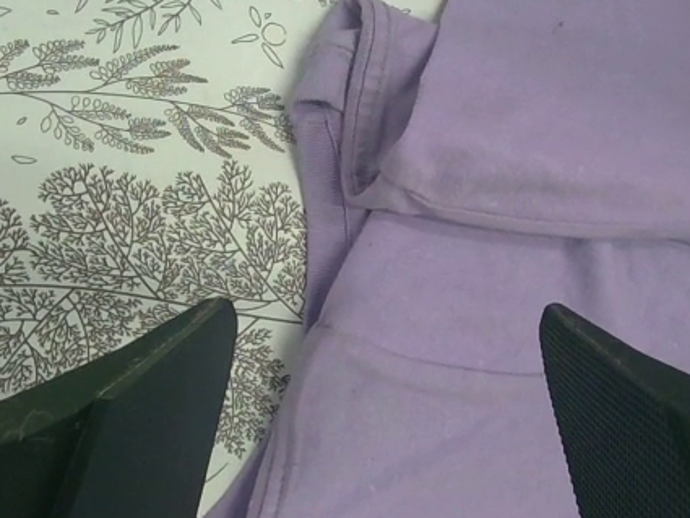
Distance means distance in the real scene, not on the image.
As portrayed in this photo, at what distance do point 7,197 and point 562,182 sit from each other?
18.8 cm

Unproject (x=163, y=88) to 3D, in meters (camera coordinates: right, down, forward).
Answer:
(-0.060, -0.056, 0.212)

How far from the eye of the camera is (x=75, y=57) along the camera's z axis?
8.01 inches

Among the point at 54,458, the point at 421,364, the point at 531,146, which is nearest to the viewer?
the point at 54,458

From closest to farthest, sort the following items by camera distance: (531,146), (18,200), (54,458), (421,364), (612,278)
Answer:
(54,458)
(18,200)
(531,146)
(421,364)
(612,278)

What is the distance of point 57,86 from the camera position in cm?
20.3

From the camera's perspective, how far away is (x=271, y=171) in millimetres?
227

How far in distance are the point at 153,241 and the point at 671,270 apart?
22.8cm

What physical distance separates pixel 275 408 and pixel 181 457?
124mm

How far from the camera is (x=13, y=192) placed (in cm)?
20.4

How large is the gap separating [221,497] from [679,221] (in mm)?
217

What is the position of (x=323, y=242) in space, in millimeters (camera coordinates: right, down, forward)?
(-7, -6, 236)

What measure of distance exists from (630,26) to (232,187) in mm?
183

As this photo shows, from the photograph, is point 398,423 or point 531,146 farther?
point 398,423

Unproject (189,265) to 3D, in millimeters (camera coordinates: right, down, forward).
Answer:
(-53, 2, 223)

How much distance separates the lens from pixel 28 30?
0.651ft

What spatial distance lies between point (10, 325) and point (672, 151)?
25.4cm

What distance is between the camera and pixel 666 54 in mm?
272

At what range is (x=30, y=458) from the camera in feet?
0.23

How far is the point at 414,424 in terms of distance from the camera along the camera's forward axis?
0.26m

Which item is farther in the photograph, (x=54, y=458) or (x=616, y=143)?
(x=616, y=143)

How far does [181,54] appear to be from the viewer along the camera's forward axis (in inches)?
8.36

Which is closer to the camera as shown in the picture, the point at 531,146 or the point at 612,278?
the point at 531,146
